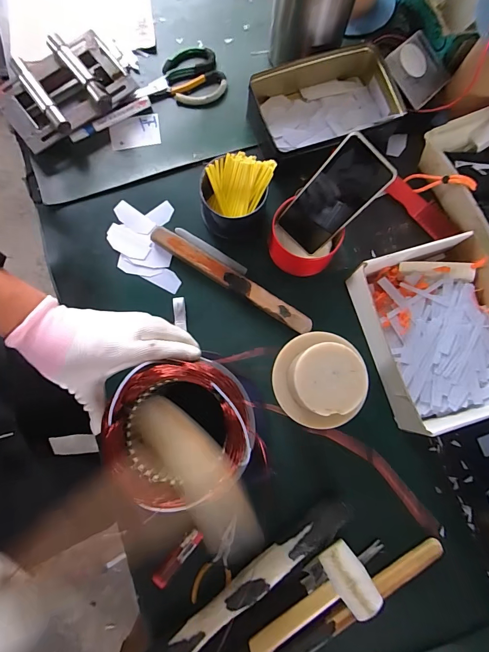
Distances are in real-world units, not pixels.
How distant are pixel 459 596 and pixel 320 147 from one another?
67.1 centimetres

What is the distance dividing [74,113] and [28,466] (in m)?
0.54

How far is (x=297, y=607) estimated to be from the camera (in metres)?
0.44

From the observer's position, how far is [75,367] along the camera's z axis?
0.34 metres

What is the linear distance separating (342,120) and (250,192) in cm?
22.7

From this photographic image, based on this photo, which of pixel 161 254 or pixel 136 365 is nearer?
pixel 136 365

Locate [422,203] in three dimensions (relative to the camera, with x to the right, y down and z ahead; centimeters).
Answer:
(29.1, -20.0, 56.2)

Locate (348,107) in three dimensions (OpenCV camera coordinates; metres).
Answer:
(0.176, -0.371, 0.584)

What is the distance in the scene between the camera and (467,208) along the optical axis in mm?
523

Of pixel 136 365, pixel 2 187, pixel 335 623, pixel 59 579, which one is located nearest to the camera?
pixel 136 365

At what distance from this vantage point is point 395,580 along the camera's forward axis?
0.45m

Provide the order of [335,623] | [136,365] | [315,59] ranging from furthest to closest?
[315,59] > [335,623] > [136,365]

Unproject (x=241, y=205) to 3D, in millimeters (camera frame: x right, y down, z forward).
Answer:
(-5, -181, 516)

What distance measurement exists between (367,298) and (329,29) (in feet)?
1.43

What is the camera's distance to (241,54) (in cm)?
61.9

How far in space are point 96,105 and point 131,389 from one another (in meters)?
0.48

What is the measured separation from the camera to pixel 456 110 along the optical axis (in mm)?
581

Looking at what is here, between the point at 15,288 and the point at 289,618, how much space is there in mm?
508

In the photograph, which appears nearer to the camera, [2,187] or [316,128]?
[316,128]

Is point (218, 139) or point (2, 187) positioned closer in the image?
point (218, 139)

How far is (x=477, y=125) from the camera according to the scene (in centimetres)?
55.5

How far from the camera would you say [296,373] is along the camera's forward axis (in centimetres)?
36.8

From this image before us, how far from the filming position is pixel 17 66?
542 mm
